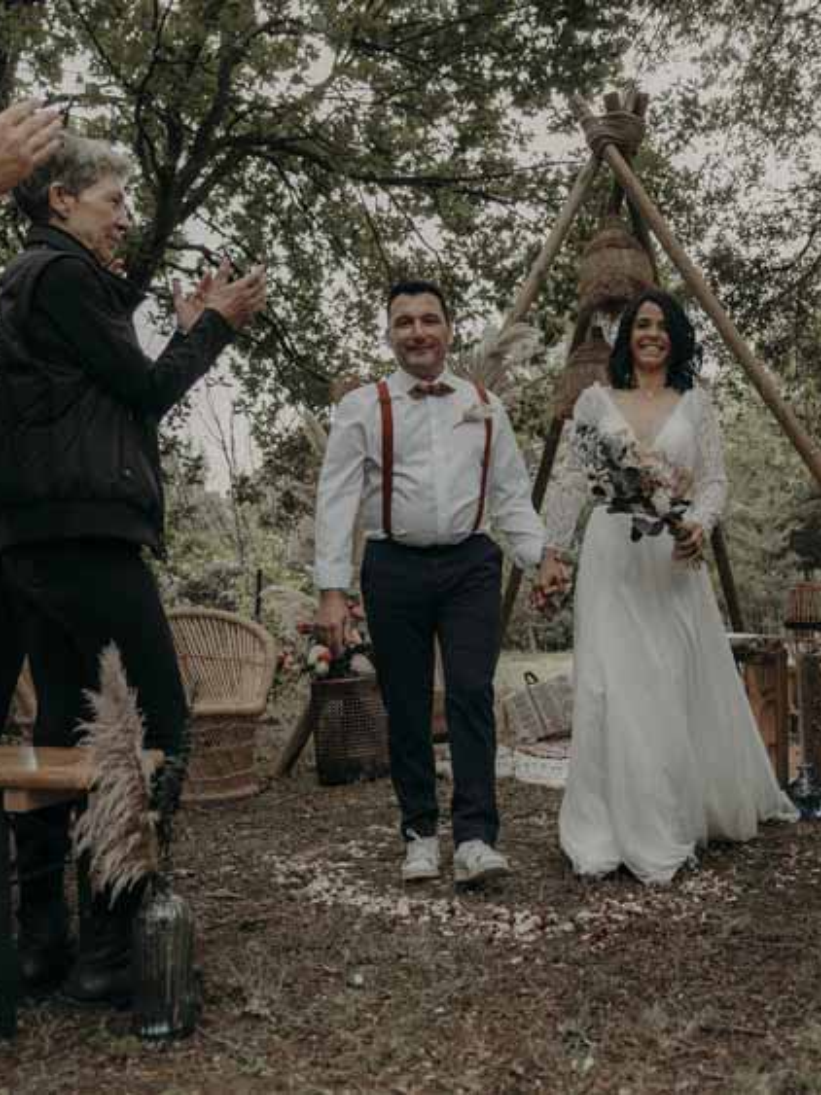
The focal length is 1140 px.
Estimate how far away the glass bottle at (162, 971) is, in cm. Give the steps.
Endpoints: (166, 883), (165, 1040)
Physical span ≈ 37.5 cm
Apparent span = √((166 - 165)² + (1040 - 883)²) = 157 px
Distance = focal length · physical span / apparent span = 1140 · 37.5 / 157 = 272.3 cm
